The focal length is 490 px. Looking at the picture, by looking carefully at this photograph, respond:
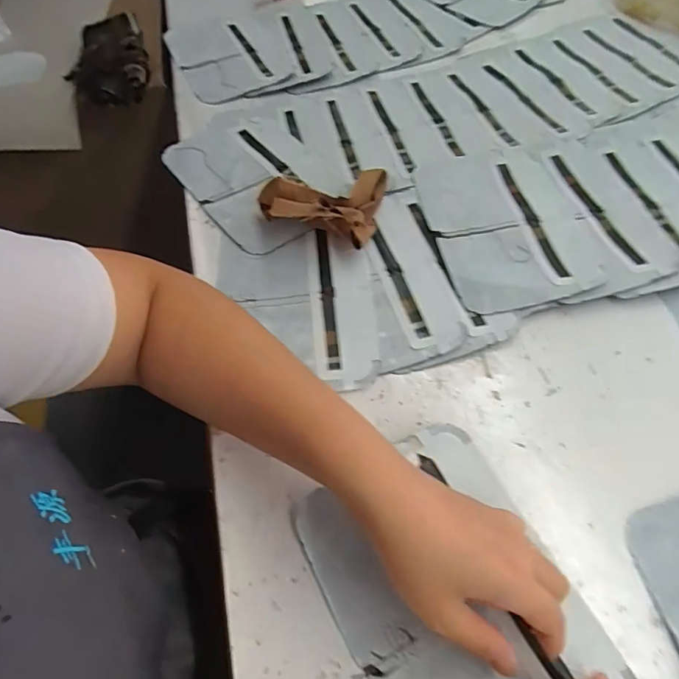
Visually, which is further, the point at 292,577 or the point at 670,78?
the point at 670,78

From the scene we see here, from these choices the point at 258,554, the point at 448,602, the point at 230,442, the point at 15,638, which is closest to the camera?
the point at 15,638

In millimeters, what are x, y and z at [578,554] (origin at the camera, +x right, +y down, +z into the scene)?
(153, 138, 308)

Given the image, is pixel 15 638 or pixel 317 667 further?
pixel 317 667

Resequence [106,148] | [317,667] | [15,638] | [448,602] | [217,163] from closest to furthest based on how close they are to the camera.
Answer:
[15,638] → [448,602] → [317,667] → [217,163] → [106,148]

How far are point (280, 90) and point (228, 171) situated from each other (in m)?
0.153

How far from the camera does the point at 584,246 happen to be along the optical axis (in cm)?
42.6

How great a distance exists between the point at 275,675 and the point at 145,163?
0.591m

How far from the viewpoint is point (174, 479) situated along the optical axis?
48.4cm

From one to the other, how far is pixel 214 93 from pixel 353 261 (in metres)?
0.317

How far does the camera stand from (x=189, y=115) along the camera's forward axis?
0.555 m

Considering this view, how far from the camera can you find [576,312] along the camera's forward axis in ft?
1.310

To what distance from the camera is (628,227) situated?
43.7 cm

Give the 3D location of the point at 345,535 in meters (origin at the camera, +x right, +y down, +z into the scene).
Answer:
(0.004, 0.125, 0.312)

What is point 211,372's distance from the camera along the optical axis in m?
0.298

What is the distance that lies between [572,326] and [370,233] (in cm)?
19.3

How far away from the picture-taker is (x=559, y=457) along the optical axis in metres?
0.344

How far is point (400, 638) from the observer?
11.25 inches

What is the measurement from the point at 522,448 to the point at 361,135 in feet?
1.209

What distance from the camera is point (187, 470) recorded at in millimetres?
486

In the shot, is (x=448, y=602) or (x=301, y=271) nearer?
(x=448, y=602)

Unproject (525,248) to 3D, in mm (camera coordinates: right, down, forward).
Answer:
(167, -82, 433)

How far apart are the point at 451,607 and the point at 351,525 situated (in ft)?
0.276
